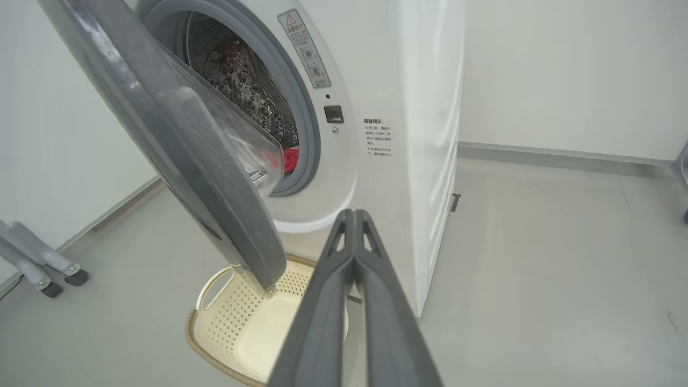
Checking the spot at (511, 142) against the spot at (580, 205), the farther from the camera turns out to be the spot at (511, 142).
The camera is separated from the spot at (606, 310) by 18 inches.
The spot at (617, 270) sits 20 inches from the camera.
